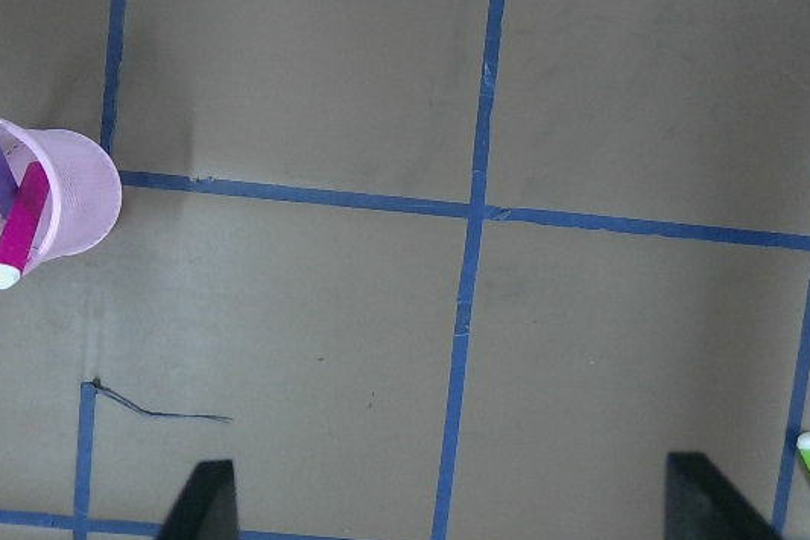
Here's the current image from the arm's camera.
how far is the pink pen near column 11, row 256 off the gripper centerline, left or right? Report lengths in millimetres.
Maybe 208 mm left.
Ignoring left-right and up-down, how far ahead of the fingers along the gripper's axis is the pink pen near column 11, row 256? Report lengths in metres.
About 0.203 m along the axis.
